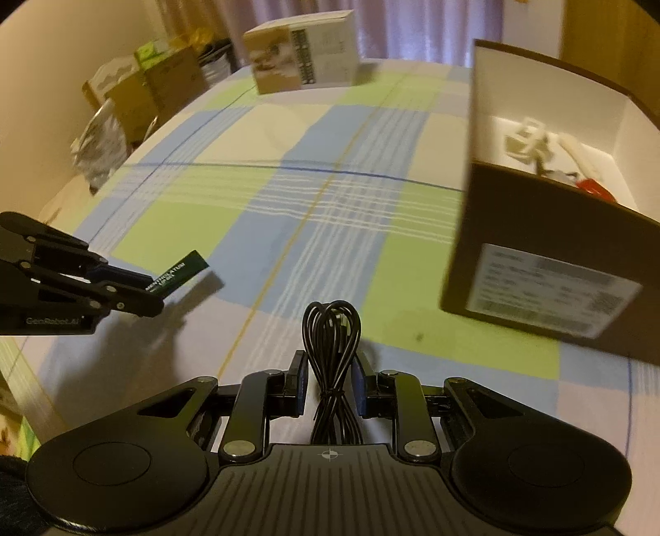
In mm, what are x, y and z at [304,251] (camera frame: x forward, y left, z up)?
(252, 20, 28)

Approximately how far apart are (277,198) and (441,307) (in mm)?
191

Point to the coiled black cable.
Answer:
[330,351]

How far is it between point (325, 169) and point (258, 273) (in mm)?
145

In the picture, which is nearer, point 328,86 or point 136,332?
point 136,332

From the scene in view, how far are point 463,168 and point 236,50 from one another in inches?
64.59

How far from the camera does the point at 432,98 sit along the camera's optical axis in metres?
0.399

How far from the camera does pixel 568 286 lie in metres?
0.132

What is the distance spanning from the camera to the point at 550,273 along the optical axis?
0.433 ft

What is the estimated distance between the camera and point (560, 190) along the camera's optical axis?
0.097 meters

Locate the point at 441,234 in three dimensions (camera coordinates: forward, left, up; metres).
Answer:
(0.244, -0.093, 0.043)

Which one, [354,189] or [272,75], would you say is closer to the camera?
[354,189]

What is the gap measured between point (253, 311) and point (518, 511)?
0.211 m

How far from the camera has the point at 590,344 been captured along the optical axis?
15.7 centimetres

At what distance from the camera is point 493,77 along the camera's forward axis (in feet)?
0.993

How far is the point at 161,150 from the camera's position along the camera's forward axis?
432mm

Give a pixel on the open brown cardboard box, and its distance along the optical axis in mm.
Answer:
(536, 231), 118 mm

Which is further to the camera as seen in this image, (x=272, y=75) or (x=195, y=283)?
(x=272, y=75)

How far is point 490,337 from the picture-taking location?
18.5 cm
